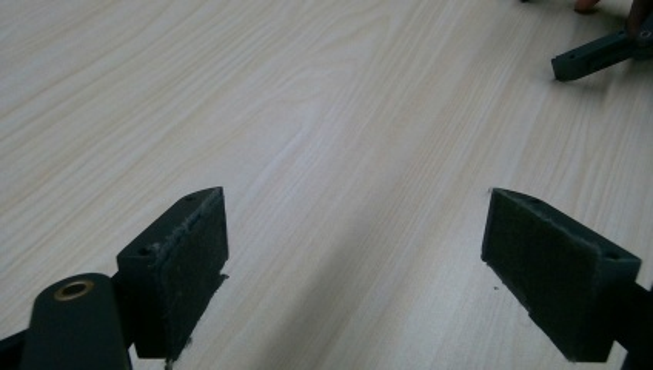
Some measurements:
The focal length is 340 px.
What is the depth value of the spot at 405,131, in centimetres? 21 cm
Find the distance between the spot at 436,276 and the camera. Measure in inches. 7 in
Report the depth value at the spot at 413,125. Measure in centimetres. 21 cm
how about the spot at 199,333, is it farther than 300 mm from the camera no
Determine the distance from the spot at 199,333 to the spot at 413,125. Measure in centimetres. 17 cm
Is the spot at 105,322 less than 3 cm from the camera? no
